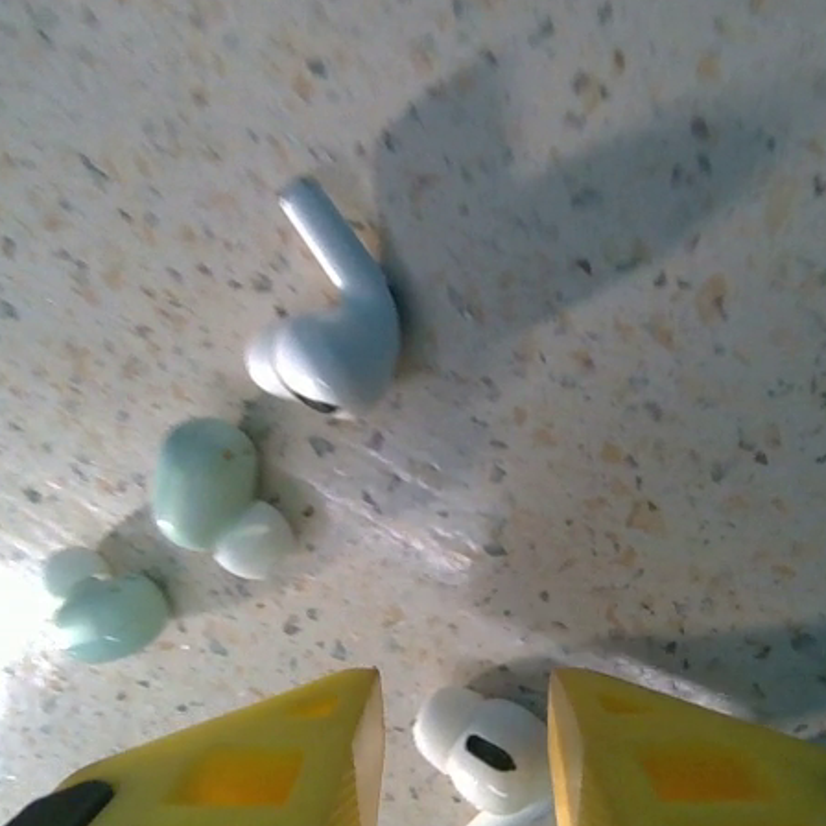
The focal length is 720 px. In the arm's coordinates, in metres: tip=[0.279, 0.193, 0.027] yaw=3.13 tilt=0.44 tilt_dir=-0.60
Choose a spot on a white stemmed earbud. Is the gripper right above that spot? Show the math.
White stemmed earbud: at (332, 340)
Going straight down, the gripper lands at: (507, 641)
Gap right in the image ≈ -0.020 m
Gap up in the image ≈ 0.046 m
Image right, in the arm's axes = (cos(yaw), sin(yaw)) = (cos(3.13), sin(3.13)) = (-1.000, 0.012)
Image up, in the arm's axes = (-sin(yaw), cos(yaw)) = (-0.012, -1.000)
Move = gap right · image right + gap up · image up = -0.020 · (-1.000, 0.012) + 0.046 · (-0.012, -1.000) = (0.019, -0.046) m
Goal = tip + move = (0.279, 0.193) + (0.019, -0.046) = (0.298, 0.147) m
Distance to move = √(0.019² + (-0.046)²) = 0.050 m
Lined up (within 0.02 m)? 0.050 ≥ 0.02, so no
